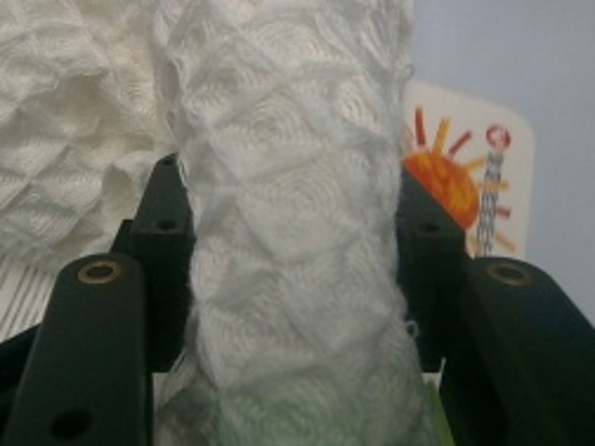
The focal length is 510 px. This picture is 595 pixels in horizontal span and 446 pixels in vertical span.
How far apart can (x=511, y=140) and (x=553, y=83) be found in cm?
3.6

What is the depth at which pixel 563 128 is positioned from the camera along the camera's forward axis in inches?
6.14

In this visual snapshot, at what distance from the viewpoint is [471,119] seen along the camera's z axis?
139mm

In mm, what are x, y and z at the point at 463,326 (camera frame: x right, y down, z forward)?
(23, 15, 75)

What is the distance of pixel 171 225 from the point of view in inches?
3.18

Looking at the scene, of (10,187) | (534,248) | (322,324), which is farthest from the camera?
(534,248)

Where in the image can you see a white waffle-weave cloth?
[286,133]

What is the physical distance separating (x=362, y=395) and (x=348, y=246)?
1.9cm

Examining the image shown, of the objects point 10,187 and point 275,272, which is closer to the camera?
point 275,272

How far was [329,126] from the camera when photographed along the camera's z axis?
0.246ft

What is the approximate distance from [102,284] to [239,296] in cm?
2.0

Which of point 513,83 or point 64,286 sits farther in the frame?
point 513,83

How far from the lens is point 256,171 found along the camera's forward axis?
0.073 meters

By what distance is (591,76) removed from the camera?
0.163 m

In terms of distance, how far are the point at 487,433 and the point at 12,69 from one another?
97 mm

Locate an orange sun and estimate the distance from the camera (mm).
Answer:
(463, 173), 134 mm

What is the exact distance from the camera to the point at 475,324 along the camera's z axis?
0.073 m

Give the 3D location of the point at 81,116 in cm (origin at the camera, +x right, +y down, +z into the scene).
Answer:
(-4.3, -2.1, 9.8)

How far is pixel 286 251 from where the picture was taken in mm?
70
